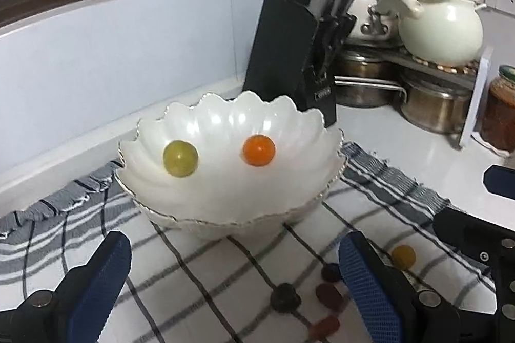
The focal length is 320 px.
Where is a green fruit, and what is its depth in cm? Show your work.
Pixel: (180, 155)
Edges: (180, 140), (180, 177)
Size in pixels = 177 - 140 = 37 px
Actual size ≈ 4.9 cm
Distance = focal length · actual size / size in pixels = 320 · 4.9 / 37 = 42.4 cm
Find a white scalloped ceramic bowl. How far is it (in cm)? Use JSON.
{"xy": [228, 197], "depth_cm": 39.4}
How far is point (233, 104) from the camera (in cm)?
50.0
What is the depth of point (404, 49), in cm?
48.7
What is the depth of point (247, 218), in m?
0.361
